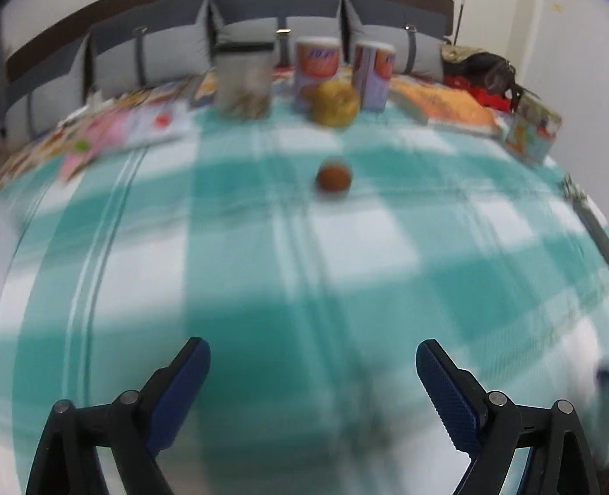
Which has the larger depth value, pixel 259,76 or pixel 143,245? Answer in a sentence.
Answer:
Given pixel 259,76 and pixel 143,245, the farther one from the lens is pixel 259,76.
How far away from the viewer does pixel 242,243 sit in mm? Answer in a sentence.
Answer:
The distance between the lens and pixel 242,243 is 199 millimetres.
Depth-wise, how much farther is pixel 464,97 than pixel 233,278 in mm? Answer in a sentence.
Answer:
The extra depth of pixel 464,97 over pixel 233,278 is 272 millimetres.
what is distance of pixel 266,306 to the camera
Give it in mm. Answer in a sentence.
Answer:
The z-distance from the camera to pixel 266,306 is 165 millimetres.
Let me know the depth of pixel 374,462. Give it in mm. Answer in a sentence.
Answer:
Looking through the camera, pixel 374,462 is about 104 millimetres away.
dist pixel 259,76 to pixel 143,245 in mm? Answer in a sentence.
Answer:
Measured in 3D, the distance from pixel 259,76 to pixel 143,245 is 271 millimetres.
